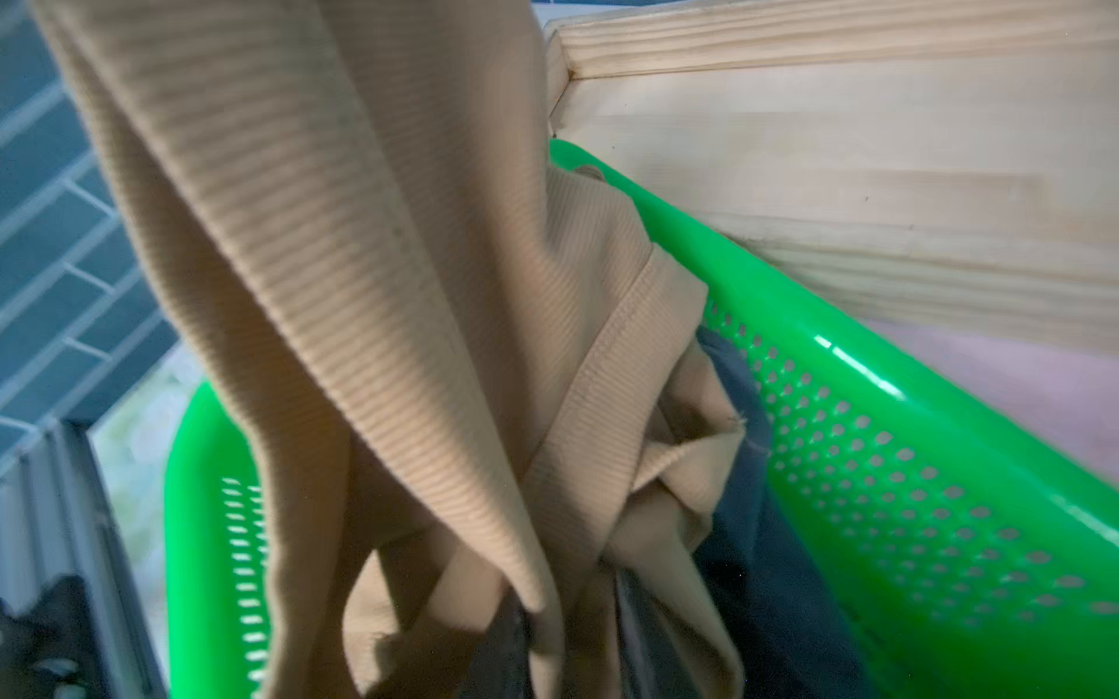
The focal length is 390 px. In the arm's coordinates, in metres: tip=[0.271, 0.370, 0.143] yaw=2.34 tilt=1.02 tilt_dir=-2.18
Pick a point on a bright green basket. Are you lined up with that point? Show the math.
Bright green basket: pixel (957, 530)
Going straight down, the gripper lands at: (567, 586)
Error right in the picture ≈ 0.112 m
Error up in the picture ≈ 0.018 m
Picture right, in the arm's axes = (cos(yaw), sin(yaw)) = (cos(2.34), sin(2.34)) = (-0.696, 0.718)
Picture up, in the arm's axes = (-sin(yaw), cos(yaw)) = (-0.718, -0.696)
Move = error right · picture right + error up · picture up = 0.112 · (-0.696, 0.718) + 0.018 · (-0.718, -0.696) = (-0.091, 0.068) m
Target = tip + move = (0.271, 0.370) + (-0.091, 0.068) = (0.180, 0.438) m
Distance to move = √((-0.091)² + 0.068²) = 0.114 m
Lined up (within 0.02 m)? 0.114 ≥ 0.02, so no
